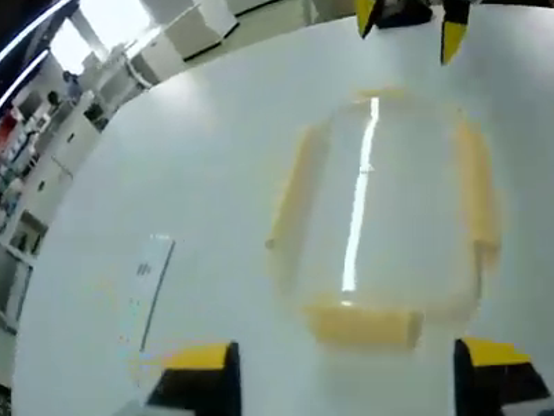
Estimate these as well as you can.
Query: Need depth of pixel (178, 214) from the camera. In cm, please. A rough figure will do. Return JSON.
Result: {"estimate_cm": 32}
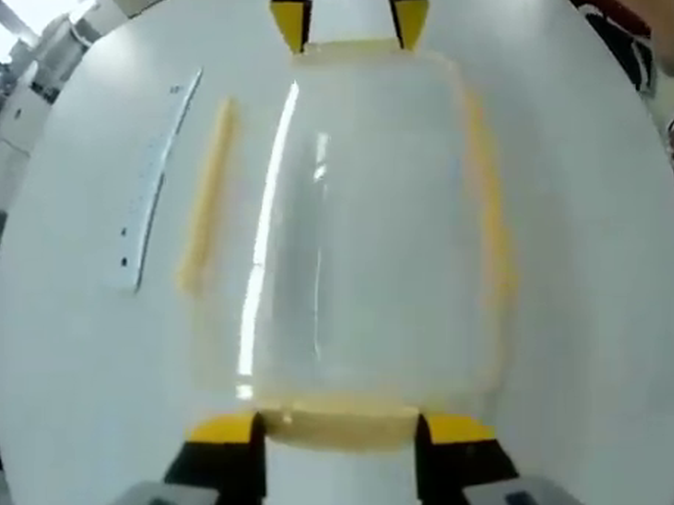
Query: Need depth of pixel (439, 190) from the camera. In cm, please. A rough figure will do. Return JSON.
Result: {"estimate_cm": 22}
